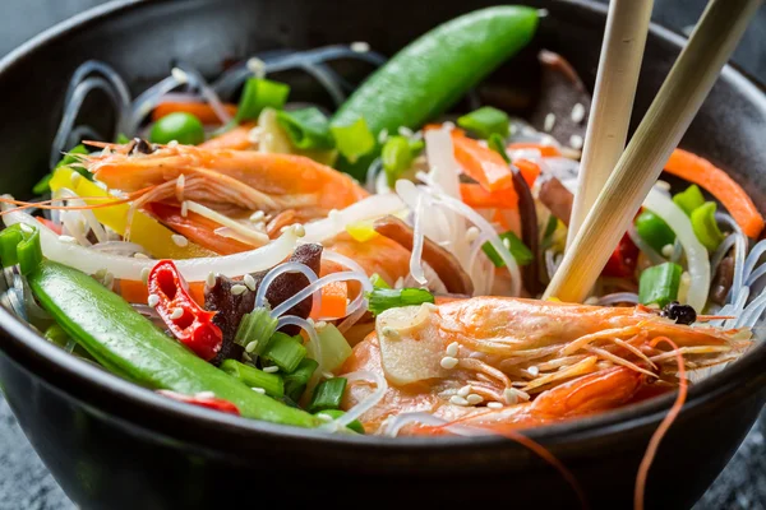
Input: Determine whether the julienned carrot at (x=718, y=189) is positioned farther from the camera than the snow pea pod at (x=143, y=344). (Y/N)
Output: Y
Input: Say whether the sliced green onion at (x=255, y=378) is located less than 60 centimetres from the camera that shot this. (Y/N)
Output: Y
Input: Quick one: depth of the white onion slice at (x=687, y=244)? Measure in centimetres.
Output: 37.5 centimetres
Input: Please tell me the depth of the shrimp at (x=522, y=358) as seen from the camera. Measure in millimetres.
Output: 316 millimetres
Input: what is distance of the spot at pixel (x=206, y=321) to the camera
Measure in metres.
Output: 0.315 metres
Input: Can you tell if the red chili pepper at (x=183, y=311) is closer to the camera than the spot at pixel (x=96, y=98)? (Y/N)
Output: Y
